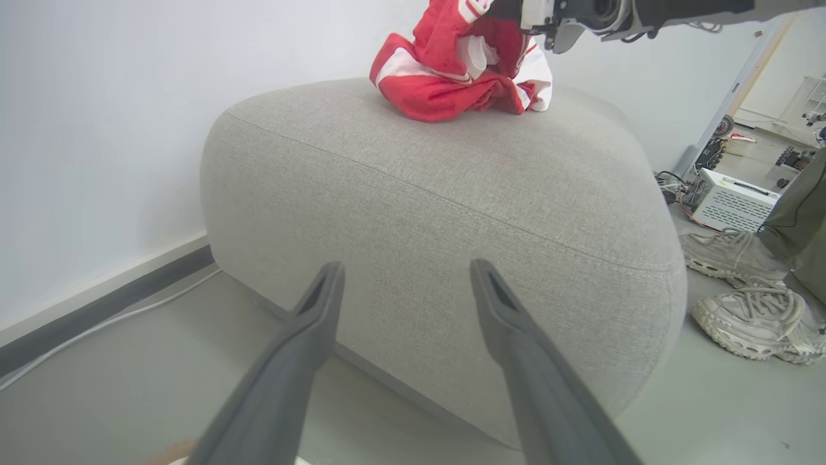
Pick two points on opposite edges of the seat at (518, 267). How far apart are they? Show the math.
Actual size ~ 54.1 cm
Opposite edges: (211, 249), (687, 277)
Apparent size = sqrt((687 - 211)**2 + (277 - 249)**2) = 477 px
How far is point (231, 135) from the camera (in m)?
0.36
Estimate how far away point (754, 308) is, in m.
0.62
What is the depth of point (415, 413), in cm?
45.5
